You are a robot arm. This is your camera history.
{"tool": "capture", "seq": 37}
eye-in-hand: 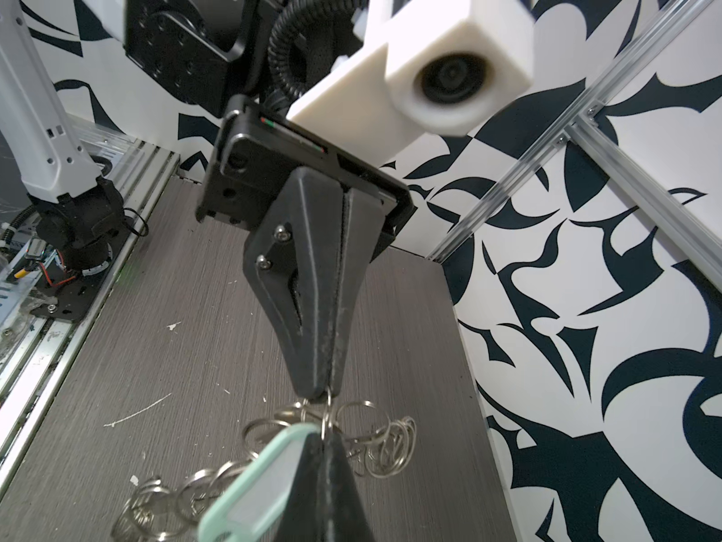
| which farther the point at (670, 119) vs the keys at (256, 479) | the point at (670, 119) |
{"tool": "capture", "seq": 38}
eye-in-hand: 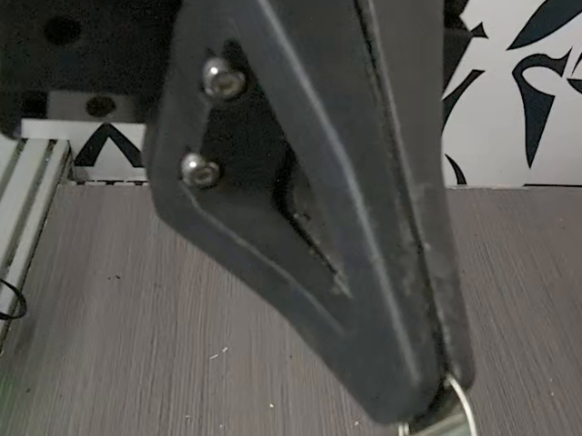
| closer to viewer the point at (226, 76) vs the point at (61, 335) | the point at (226, 76) |
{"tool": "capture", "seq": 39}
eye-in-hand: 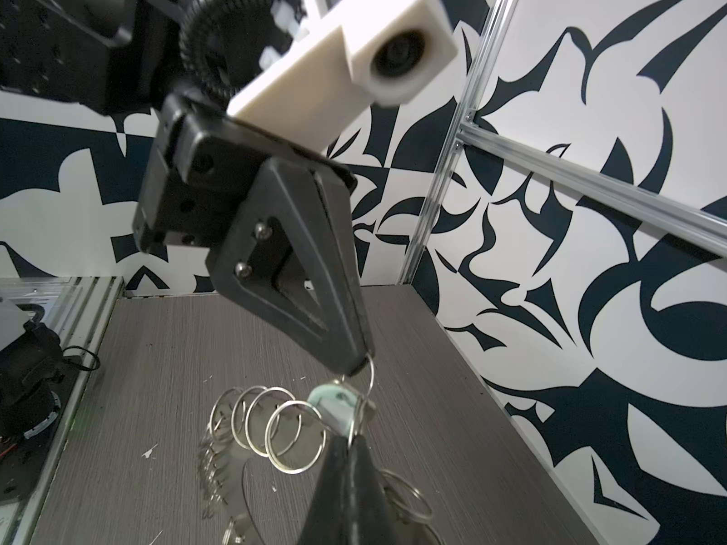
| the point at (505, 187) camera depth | 65.5 centimetres |
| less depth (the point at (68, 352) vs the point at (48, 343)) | the point at (48, 343) |
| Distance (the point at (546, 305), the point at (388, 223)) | 41.8 centimetres |
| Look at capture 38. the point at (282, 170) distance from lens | 13.2 centimetres |
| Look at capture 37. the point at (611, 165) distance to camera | 57.6 centimetres |
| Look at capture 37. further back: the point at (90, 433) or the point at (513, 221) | the point at (513, 221) |
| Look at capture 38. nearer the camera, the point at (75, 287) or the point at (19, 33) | the point at (19, 33) |
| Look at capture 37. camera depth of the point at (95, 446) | 32.3 centimetres |
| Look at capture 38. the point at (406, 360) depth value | 8.6 centimetres |
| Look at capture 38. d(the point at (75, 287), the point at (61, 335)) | 5.2 centimetres |
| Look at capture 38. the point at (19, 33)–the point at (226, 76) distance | 3.8 centimetres |
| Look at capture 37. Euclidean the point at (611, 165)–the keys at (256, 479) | 70.0 centimetres |
